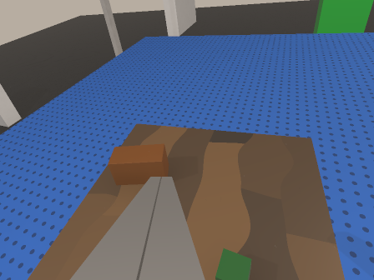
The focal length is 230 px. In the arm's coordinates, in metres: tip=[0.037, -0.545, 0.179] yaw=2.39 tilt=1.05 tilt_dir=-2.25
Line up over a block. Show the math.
Block: pixel (233, 274)
Going straight down, the gripper lands at: (185, 275)
Offset right in the image: about 0.045 m
Offset up in the image: about -0.011 m
Image right, in the arm's axes = (cos(yaw), sin(yaw)) = (cos(2.39), sin(2.39)) = (-0.731, 0.683)
Image up, in the arm's axes = (-sin(yaw), cos(yaw)) = (-0.683, -0.731)
Move = offset right * image right + offset up * image up = 0.045 * (-0.731, 0.683) + (-0.011) * (-0.683, -0.731) = (-0.025, 0.039) m
New position = tip + move = (0.037, -0.545) + (-0.025, 0.039) = (0.012, -0.506) m
Distance to move = sqrt((-0.025)^2 + 0.039^2) = 0.046 m
Lined up before the move (within 0.02 m)? 0.046 >= 0.02, so no
